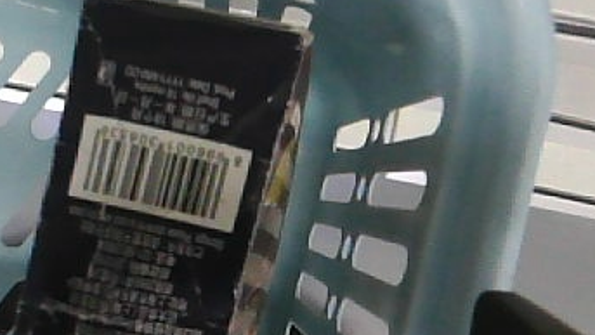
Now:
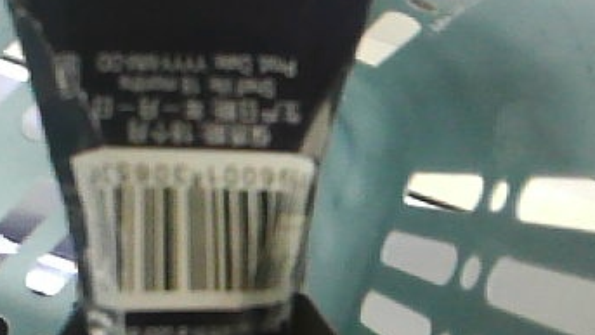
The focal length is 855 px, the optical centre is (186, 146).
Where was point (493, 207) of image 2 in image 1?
[373, 139]
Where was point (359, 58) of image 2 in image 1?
hidden
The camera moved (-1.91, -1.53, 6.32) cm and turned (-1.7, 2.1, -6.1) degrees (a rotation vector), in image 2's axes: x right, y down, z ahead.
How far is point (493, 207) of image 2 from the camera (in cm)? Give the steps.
Match in image 1: (373, 139)
Lens distortion: small
Without the rotation = (373, 139) rotated by (1.7, -2.1, 6.1) degrees = (342, 132)
Disparity in x = 342 - 493 = -151 px
Pixels from centre = 342 - 186 = 156 px
Depth = (focal length * move right - pixels from centre * move ahead) / disparity = (855 * (-1.91) - 156 * 6.32) / (-151) = (-1633.05 - 985.92) / (-151) = -2618.97 / (-151) = 17.3 cm
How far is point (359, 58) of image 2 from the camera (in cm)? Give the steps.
Match in image 1: hidden, so can't triangulate
Estimated depth: about 20.9 cm
